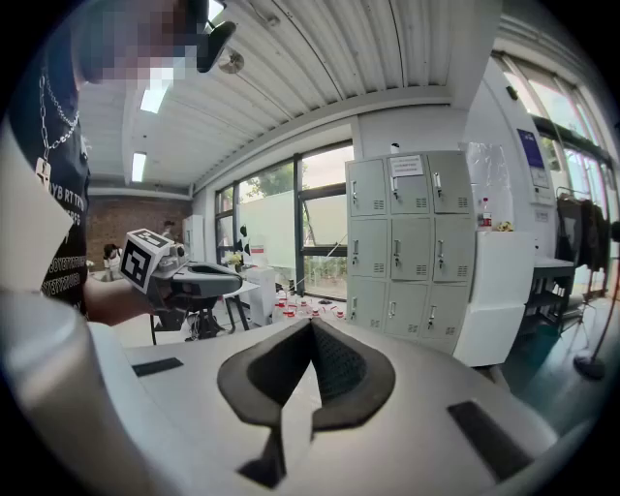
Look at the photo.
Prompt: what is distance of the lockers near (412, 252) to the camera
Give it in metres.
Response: About 0.876 m.

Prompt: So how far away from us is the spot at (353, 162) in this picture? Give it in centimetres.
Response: About 103.8 cm.

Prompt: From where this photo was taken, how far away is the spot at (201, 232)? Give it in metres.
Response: About 3.275 m.

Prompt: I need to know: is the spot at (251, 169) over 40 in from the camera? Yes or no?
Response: Yes.

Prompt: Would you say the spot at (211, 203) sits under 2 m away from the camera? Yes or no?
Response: No.

